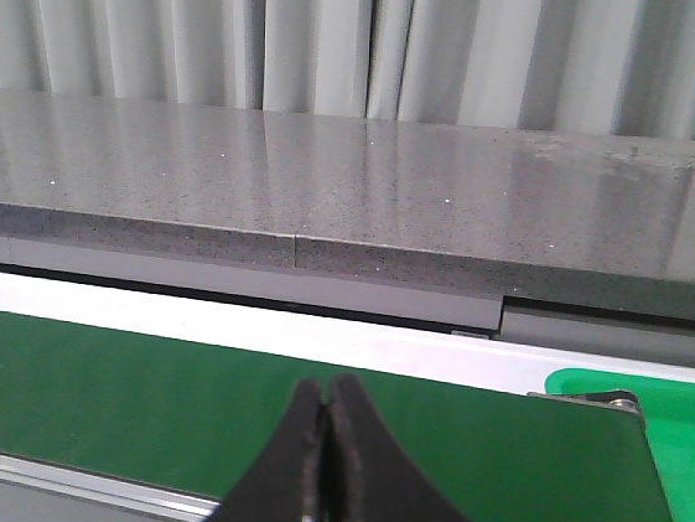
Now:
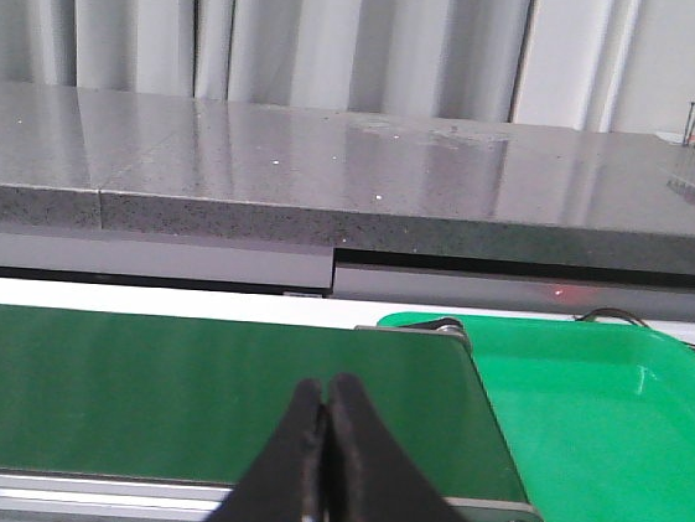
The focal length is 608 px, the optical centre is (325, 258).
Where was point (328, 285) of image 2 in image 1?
[496, 327]
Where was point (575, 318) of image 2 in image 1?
out of view
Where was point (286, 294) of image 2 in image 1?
[454, 333]
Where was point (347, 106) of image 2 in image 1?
[517, 122]
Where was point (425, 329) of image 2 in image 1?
[598, 401]
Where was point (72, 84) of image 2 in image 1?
[260, 106]
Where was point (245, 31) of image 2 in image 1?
[419, 55]
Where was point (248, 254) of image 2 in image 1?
[420, 295]
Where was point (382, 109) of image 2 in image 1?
[554, 125]
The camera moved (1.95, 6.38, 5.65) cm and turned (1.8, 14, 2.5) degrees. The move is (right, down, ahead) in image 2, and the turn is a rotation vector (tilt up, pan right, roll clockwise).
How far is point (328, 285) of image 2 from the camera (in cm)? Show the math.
Match in image 1: (496, 327)
Lens distortion: small
Without the rotation = (496, 327) rotated by (-1.8, -14, -2.5) degrees = (347, 339)
Shift in y = 339 - 285 = 54 px
Pixels from centre = 339 - 258 = 81 px
Depth = (focal length · move down - pixels from centre · move ahead) / shift = (608 · 6.38 - 81 · 5.65) / 54 = (3879.04 - 457.65) / 54 = 3421.39 / 54 = 63.4 cm
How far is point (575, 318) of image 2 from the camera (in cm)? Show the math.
Match in image 1: out of view, so can't triangulate
Depth by eye ≈ 63.3 cm
